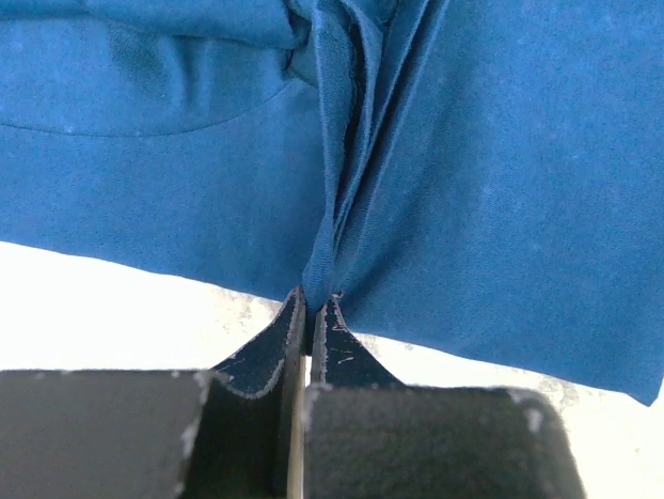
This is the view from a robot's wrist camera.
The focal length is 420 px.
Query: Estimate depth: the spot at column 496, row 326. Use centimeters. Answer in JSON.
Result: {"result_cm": 18.1}
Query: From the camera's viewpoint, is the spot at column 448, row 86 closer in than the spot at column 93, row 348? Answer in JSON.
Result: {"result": true}
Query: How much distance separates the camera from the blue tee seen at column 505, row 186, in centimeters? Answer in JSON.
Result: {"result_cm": 17.5}
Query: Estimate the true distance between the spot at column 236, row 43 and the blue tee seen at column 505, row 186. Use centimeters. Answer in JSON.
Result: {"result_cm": 12.9}
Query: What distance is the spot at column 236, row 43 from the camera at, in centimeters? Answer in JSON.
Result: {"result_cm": 17.8}
